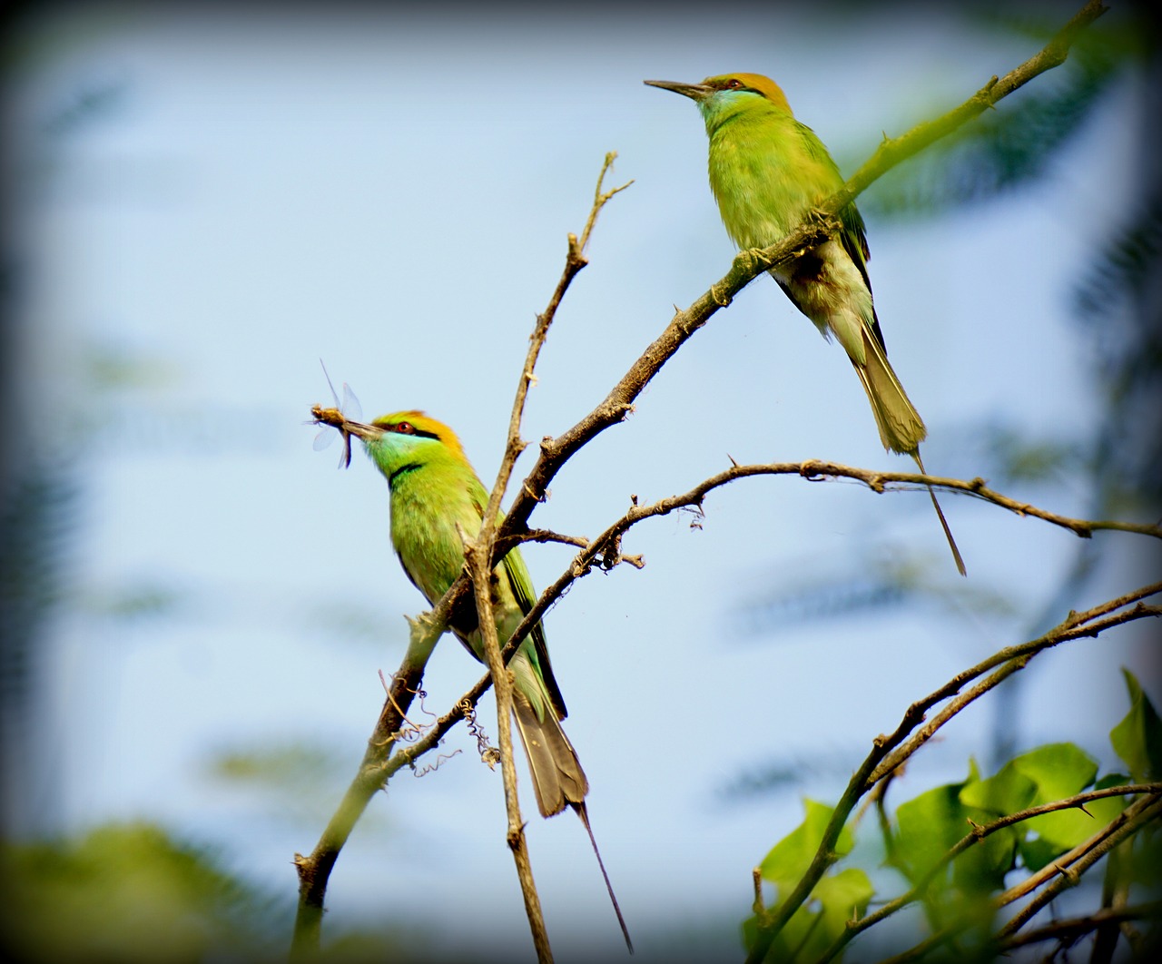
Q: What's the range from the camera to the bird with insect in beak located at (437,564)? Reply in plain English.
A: Judging by eye, the bird with insect in beak located at (437,564) is 59.5 cm from the camera.
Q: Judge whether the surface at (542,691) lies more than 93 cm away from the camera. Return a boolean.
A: False
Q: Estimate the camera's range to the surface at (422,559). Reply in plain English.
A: The surface at (422,559) sits 59.9 cm from the camera.
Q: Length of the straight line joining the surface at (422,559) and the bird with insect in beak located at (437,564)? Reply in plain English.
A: Measured point to point, the surface at (422,559) and the bird with insect in beak located at (437,564) are 0.6 cm apart.
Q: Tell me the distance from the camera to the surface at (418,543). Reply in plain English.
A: The camera is separated from the surface at (418,543) by 59.8 cm.
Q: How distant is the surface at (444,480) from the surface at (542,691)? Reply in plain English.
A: From the surface at (542,691) to the surface at (444,480) it is 9.7 cm.
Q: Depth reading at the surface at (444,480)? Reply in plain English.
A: Measured from the camera, the surface at (444,480) is 60.6 cm away.
